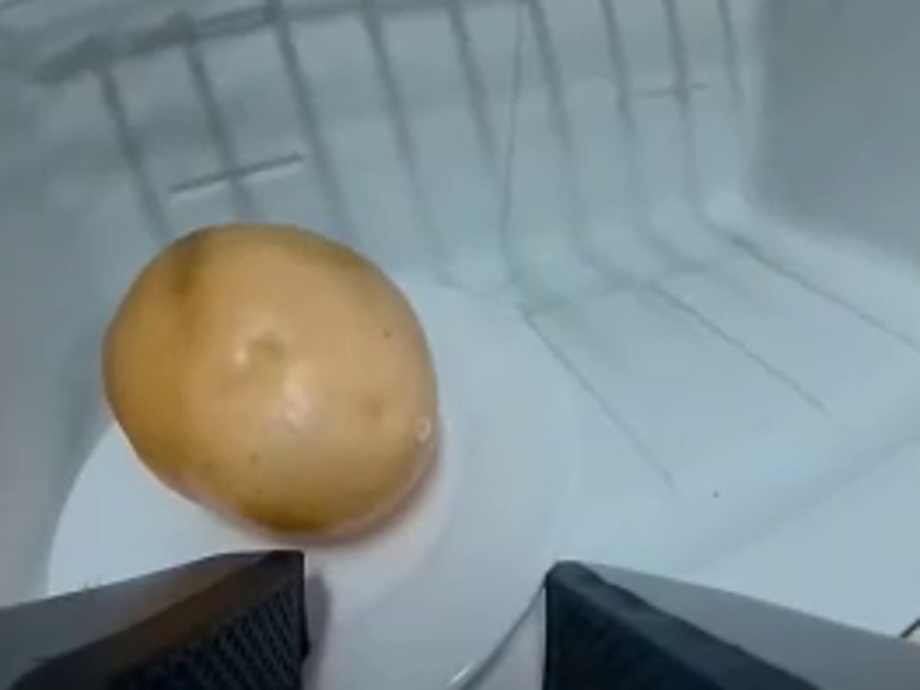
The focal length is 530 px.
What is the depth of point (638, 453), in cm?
15.1
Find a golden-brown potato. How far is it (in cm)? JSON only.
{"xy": [274, 376], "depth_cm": 11.0}
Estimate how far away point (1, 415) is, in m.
0.13
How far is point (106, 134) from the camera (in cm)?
19.2
